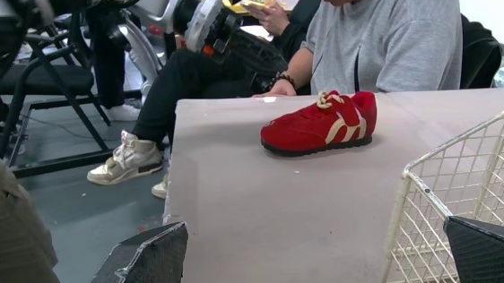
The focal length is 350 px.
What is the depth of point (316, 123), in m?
0.433
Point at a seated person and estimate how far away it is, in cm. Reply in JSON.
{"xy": [386, 30], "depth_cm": 80.0}
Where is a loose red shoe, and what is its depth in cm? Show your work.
Location: (318, 123)
Opposite edges: (260, 132), (377, 113)
Apparent size = √((377 − 260)² + (132 − 113)²) = 119 px
True size ≈ 15.5 cm
Distance from the camera = focal length × true size / apparent size = 350 × 15.5 / 119 = 45.6 cm
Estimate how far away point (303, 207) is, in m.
0.348
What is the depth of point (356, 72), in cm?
87.0
